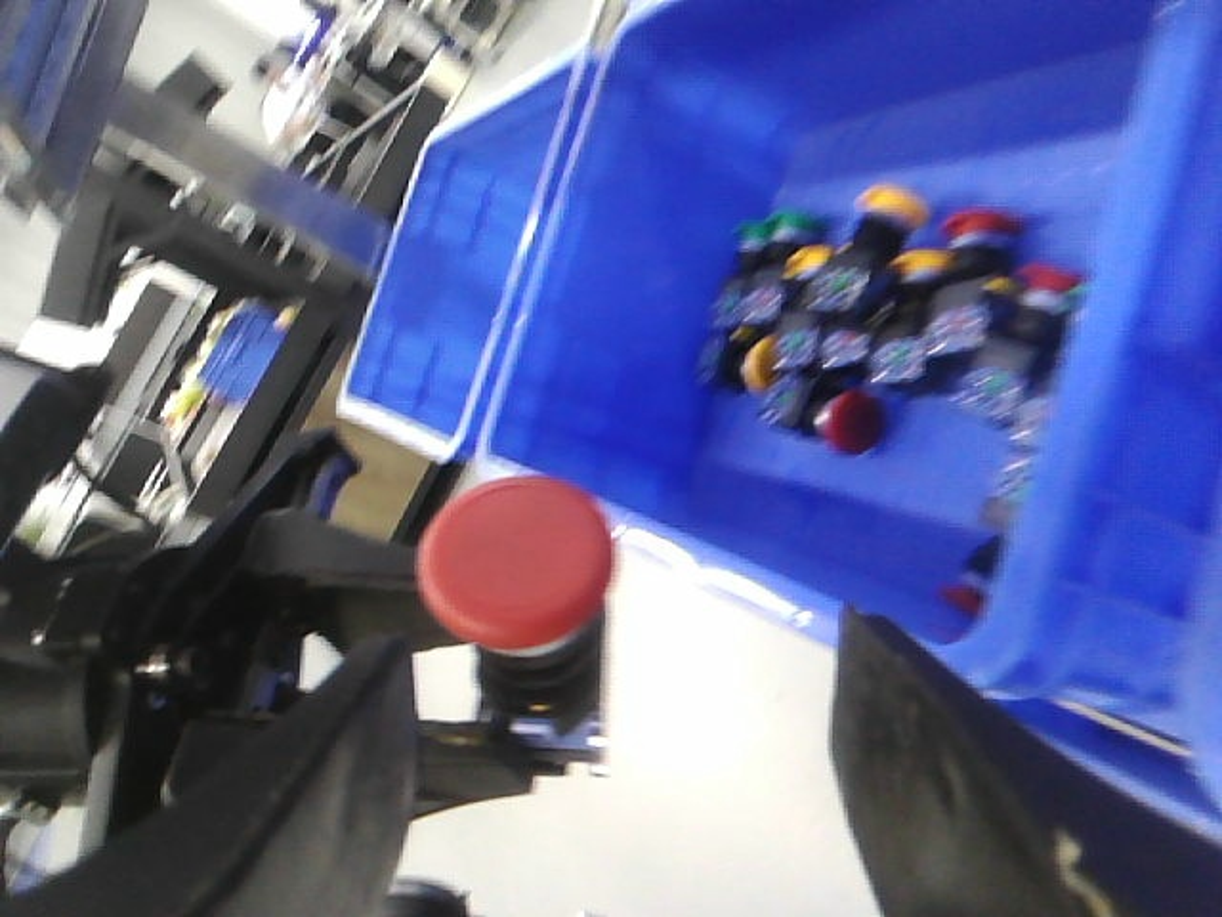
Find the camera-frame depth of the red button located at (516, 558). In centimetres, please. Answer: 17.8 centimetres
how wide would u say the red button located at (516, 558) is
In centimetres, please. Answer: 3.7 centimetres
